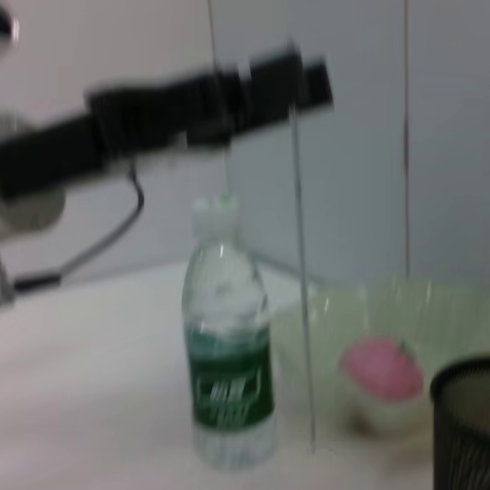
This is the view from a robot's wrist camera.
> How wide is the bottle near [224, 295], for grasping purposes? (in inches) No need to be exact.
It measures about 2 inches.
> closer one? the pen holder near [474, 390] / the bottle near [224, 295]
the pen holder
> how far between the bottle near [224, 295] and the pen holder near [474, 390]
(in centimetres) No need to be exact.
Estimated: 16 centimetres.
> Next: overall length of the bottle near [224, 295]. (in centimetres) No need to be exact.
Maybe 19 centimetres.
